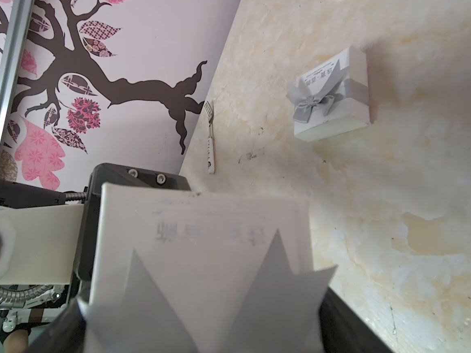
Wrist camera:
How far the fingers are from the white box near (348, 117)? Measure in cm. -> Looks like 22.5 cm.
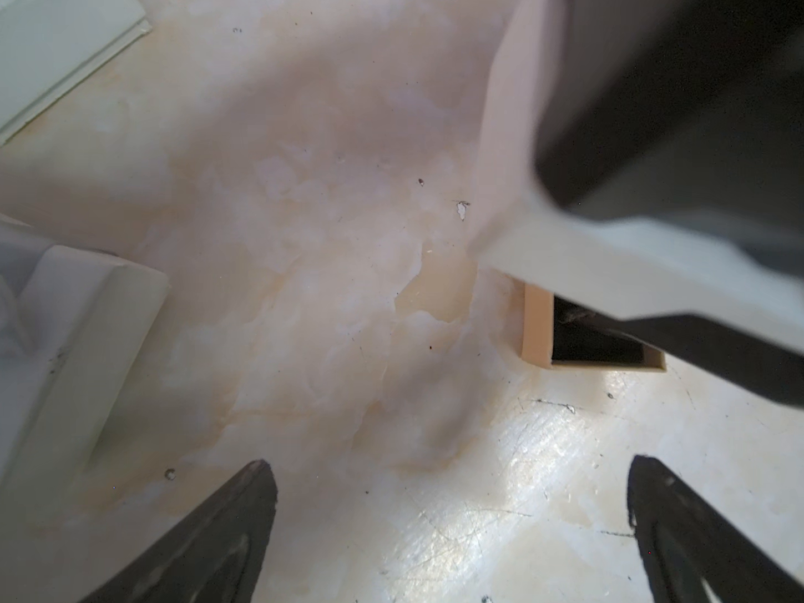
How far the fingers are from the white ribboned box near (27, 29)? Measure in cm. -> Looks like 18.7 cm.
